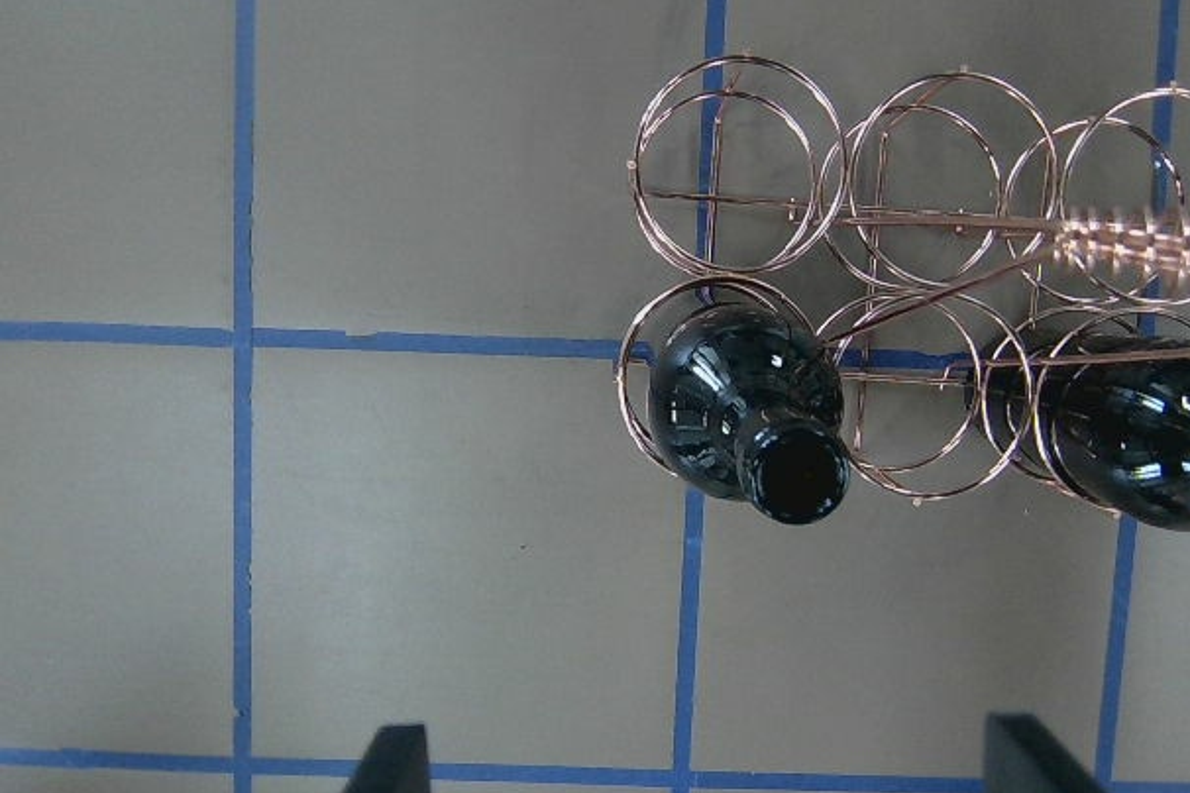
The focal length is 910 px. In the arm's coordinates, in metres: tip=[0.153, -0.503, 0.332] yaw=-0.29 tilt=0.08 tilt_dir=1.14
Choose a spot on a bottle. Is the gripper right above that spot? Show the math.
Bottle: pixel (743, 381)
Where the gripper would land: (650, 487)
Offset right in the image ≈ 0.027 m
Offset up in the image ≈ 0.058 m
Image right, in the arm's axes = (cos(yaw), sin(yaw)) = (cos(-0.29), sin(-0.29)) = (0.958, -0.286)
Image up, in the arm's axes = (-sin(yaw), cos(yaw)) = (0.286, 0.958)
Move = offset right · image right + offset up · image up = 0.027 · (0.958, -0.286) + 0.058 · (0.286, 0.958) = (0.042, 0.048) m
Goal = tip + move = (0.153, -0.503) + (0.042, 0.048) = (0.195, -0.455) m
Distance to move = √(0.042² + 0.048²) = 0.064 m
Lined up (within 0.02 m)? 0.064 ≥ 0.02, so no
